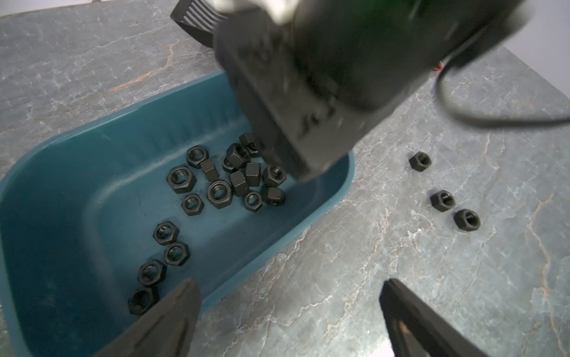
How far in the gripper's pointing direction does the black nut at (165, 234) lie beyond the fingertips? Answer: Roughly 3.3in.
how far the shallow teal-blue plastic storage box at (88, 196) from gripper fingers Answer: Roughly 8.3in.
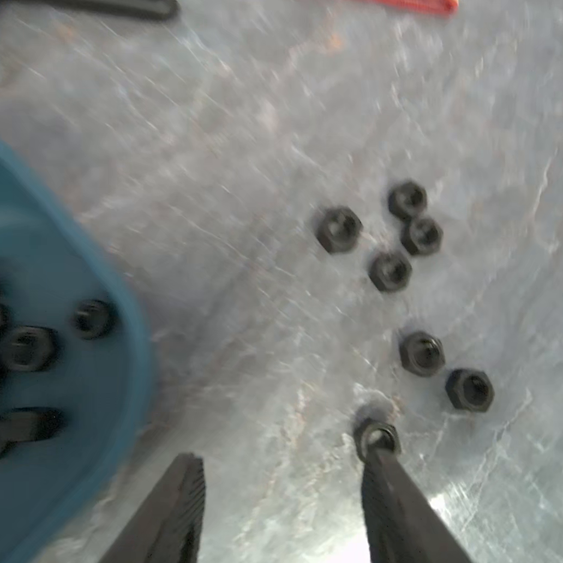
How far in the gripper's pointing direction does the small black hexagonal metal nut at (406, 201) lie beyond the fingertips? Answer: Roughly 6.4in.
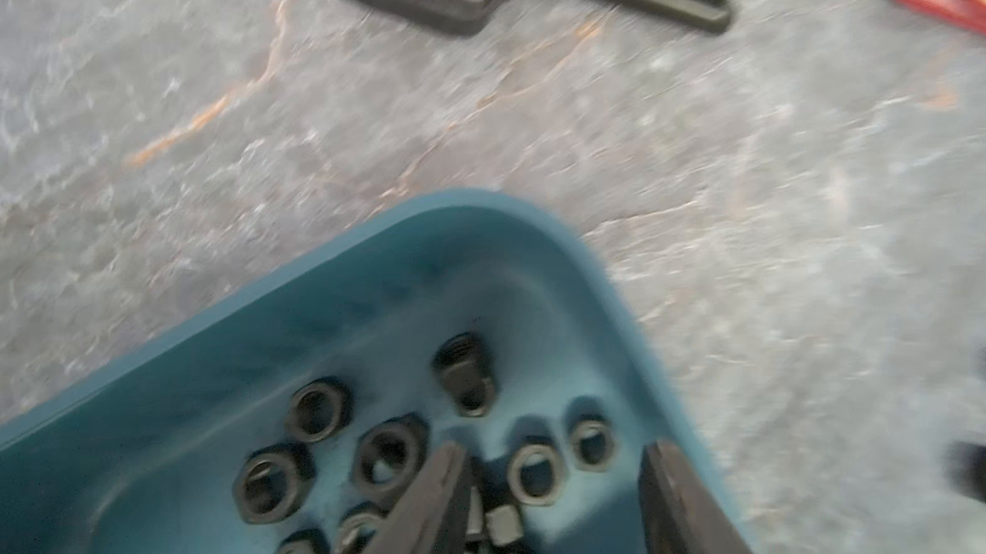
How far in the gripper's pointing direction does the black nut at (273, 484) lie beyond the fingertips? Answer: Roughly 1.7in.
